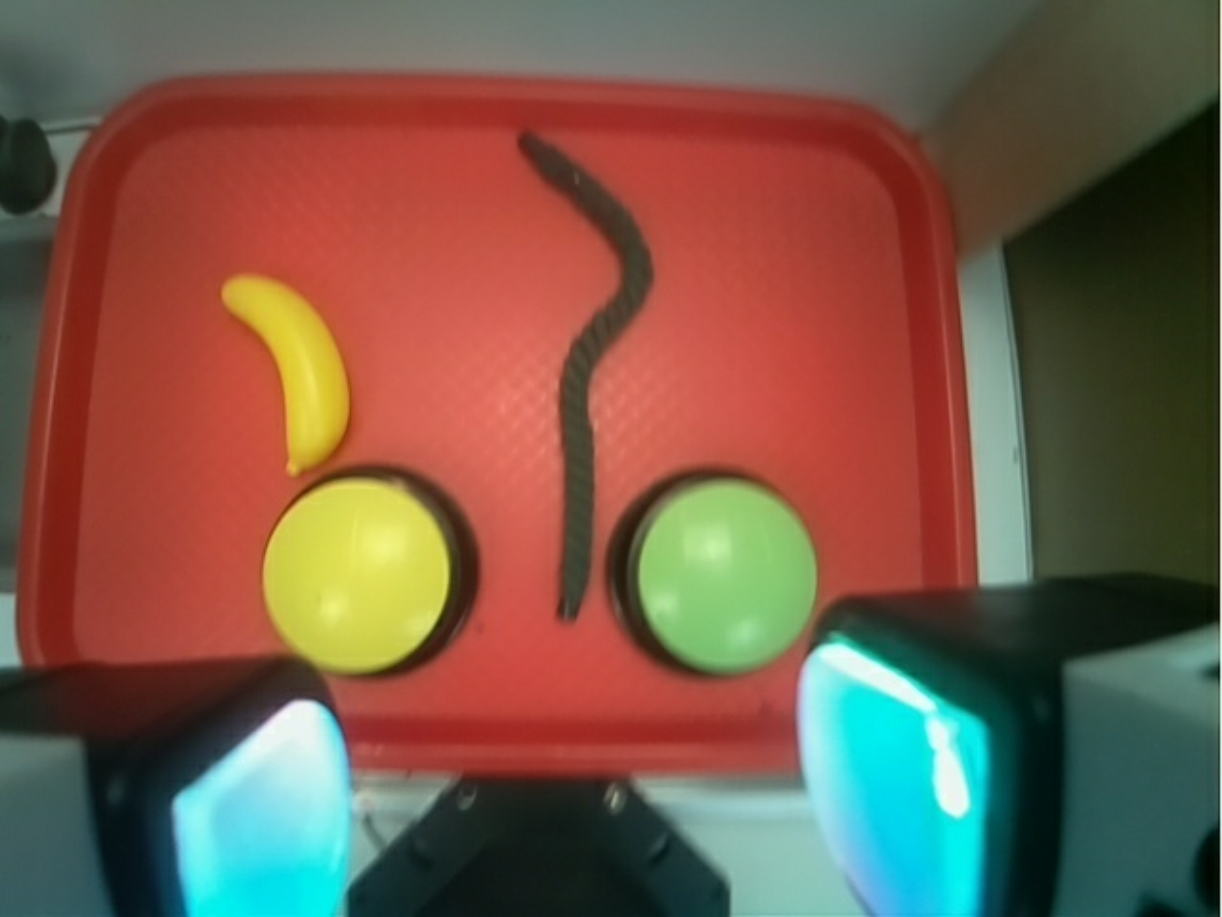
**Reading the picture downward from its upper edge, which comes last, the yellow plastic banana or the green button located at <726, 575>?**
The green button

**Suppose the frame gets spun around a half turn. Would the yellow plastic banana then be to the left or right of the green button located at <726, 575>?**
Right

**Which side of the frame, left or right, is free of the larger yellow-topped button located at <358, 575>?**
Right

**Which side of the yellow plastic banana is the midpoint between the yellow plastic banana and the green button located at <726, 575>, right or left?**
Right

